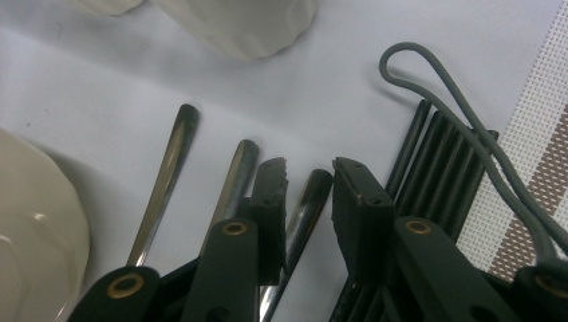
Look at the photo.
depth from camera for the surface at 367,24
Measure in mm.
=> roughly 117 mm
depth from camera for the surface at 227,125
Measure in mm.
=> roughly 126 mm
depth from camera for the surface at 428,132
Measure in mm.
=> roughly 109 mm
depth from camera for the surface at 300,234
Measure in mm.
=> roughly 117 mm
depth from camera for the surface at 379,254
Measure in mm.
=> roughly 72 mm
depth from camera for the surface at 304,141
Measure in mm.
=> roughly 120 mm
